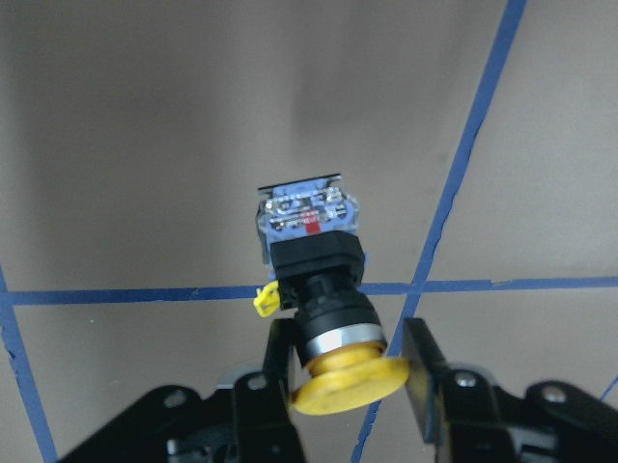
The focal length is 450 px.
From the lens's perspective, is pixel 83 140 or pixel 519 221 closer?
pixel 83 140

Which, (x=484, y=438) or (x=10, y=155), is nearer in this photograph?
(x=484, y=438)

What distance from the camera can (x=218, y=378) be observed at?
12.18 inches

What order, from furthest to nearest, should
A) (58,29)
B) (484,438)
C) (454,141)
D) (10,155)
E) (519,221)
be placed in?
(519,221)
(454,141)
(10,155)
(58,29)
(484,438)

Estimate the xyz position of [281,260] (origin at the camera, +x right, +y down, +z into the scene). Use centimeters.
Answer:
(-1.1, 1.0, 15.4)

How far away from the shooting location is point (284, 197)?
17.0cm

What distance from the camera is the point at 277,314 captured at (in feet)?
0.92

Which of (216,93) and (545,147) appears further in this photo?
(545,147)

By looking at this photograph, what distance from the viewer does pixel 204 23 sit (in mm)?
190

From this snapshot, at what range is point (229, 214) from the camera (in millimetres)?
242

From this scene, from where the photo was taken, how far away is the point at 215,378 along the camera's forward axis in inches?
12.19

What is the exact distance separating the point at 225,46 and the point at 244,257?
115mm

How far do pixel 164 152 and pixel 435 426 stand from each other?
17.1cm

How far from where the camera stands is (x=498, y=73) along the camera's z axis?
0.23m

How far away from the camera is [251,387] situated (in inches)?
4.25

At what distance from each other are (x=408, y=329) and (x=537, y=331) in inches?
9.85

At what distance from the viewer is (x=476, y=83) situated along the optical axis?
0.23 metres

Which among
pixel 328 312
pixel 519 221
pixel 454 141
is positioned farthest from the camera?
pixel 519 221

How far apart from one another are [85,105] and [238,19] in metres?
0.08

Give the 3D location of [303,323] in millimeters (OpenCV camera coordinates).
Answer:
(-3, 30, 144)

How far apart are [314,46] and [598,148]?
0.18 meters

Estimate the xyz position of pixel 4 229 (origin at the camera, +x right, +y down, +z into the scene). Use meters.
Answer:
(-0.155, -0.001, 0.223)

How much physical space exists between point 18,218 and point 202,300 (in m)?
0.10
